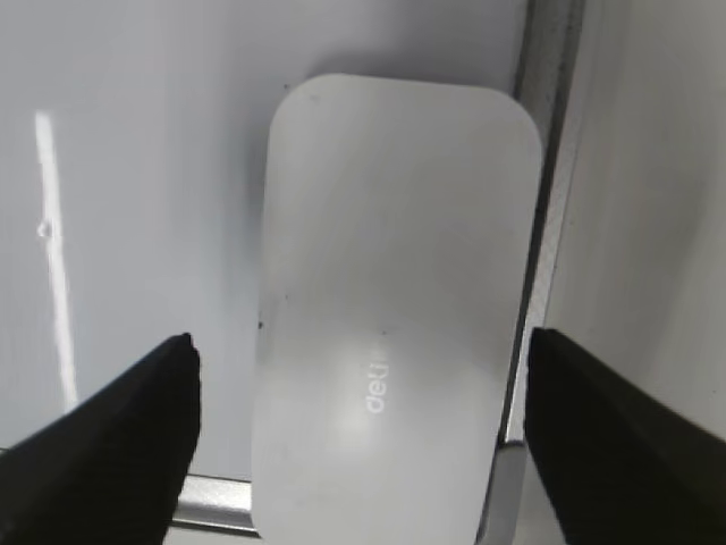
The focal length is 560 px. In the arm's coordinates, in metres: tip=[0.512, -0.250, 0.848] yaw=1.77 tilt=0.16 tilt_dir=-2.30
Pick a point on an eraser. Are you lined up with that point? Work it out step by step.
Eraser: pixel (391, 329)
Where the gripper would land: (366, 331)
Offset right in the picture ≈ 0.006 m
Offset up in the picture ≈ 0.001 m
Picture right, in the arm's axes = (cos(yaw), sin(yaw)) = (cos(1.77), sin(1.77)) = (-0.198, 0.980)
Picture up, in the arm's axes = (-sin(yaw), cos(yaw)) = (-0.980, -0.198)
Move = offset right * picture right + offset up * picture up = 0.006 * (-0.198, 0.980) + 0.001 * (-0.980, -0.198) = (-0.002, 0.006) m
Target = tip + move = (0.512, -0.250) + (-0.002, 0.006) = (0.510, -0.244) m
Length of the move = sqrt((-0.002)^2 + 0.006^2) = 0.006 m
Lined up (within 0.02 m)? 0.006 < 0.02, so yes
